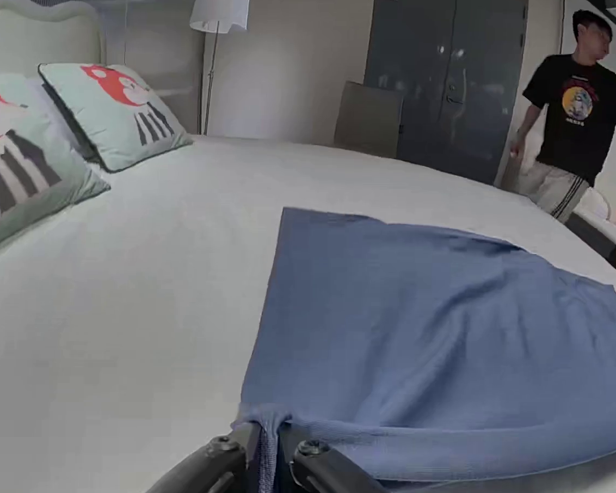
what's the real distance point (118, 299) to point (429, 53)
Answer in a sentence. Point (429, 53) lies at a distance from point (118, 299) of about 2.94 m.
What depth does the camera see point (496, 402) at? Answer in a sentence. The range from the camera to point (496, 402) is 0.19 m.
Of point (118, 299) and point (429, 53), is the latter farther from the camera? Yes or no? Yes.
Give the depth of point (197, 74) relative to the camera. Answer in a sentence. From the look of it, point (197, 74) is 2.25 m from the camera.
Nearer to camera: point (34, 331), or point (380, 76)? Answer in a sentence. Depth-wise, of point (34, 331) and point (380, 76), the nearer is point (34, 331).
